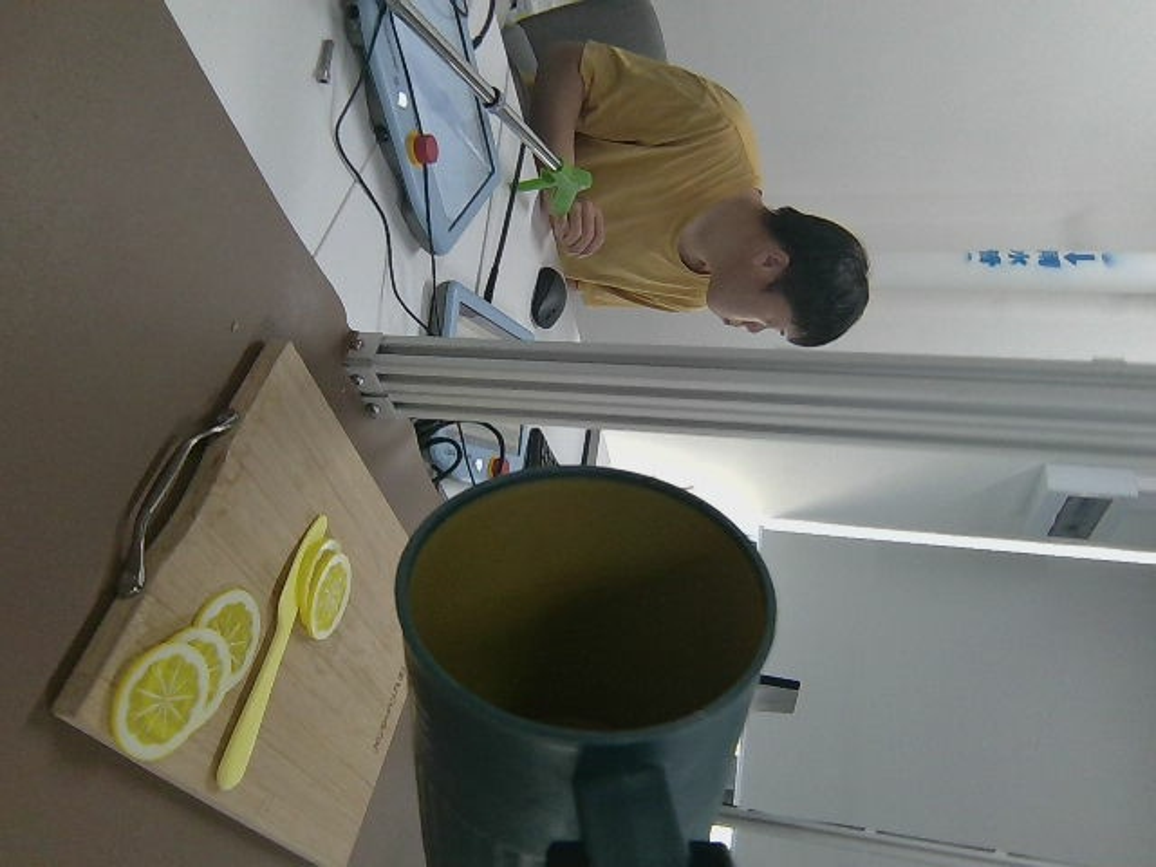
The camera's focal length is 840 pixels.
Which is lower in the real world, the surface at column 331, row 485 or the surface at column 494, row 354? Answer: It's the surface at column 331, row 485.
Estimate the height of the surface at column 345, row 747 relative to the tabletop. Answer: Its height is 0.6 inches.
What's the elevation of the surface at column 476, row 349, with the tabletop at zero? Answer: Its height is 4.1 inches.
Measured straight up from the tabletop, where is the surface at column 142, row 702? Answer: It's 0.9 inches up.
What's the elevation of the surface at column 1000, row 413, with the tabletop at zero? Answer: It's 17.4 inches up.
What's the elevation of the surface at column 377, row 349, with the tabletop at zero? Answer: It's 1.1 inches up.
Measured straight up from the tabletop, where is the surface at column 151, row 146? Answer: Its height is 0.0 inches.
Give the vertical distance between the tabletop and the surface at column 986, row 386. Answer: Its height is 17.0 inches.
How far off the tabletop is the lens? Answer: It's 12.9 inches up.
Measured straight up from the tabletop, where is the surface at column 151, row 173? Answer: It's 0.0 inches up.
